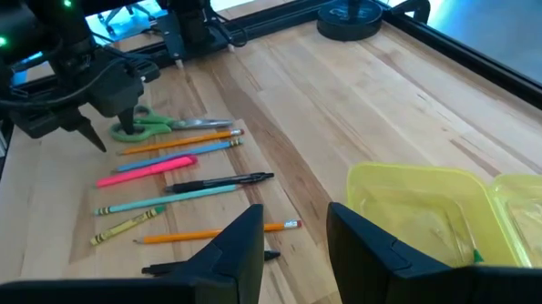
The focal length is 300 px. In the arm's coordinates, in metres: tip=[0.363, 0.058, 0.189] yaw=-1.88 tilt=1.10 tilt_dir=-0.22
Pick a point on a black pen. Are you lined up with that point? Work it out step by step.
Black pen: at (221, 182)
Spot straight below the gripper: below the image
Error right in the image ~ -0.099 m
Error up in the image ~ 0.172 m
Image right, in the arm's axes = (cos(yaw), sin(yaw)) = (cos(-1.88), sin(-1.88)) = (-0.304, -0.953)
Image up, in the arm's axes = (-sin(yaw), cos(yaw)) = (0.953, -0.304)
Move = error right * image right + error up * image up = -0.099 * (-0.304, -0.953) + 0.172 * (0.953, -0.304) = (0.194, 0.042) m
New position = tip + move = (0.363, 0.058) + (0.194, 0.042) = (0.557, 0.100) m
Distance to move = sqrt(0.194**2 + 0.042**2) = 0.198 m
Lined up (within 0.02 m)? 0.198 >= 0.02, so no
